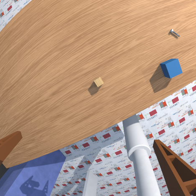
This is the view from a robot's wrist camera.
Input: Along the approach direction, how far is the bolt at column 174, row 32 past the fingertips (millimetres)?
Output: 311
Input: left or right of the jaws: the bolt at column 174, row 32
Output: right
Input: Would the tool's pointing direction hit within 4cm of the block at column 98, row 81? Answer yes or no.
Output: yes
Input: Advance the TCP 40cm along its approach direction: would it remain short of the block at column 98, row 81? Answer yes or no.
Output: no
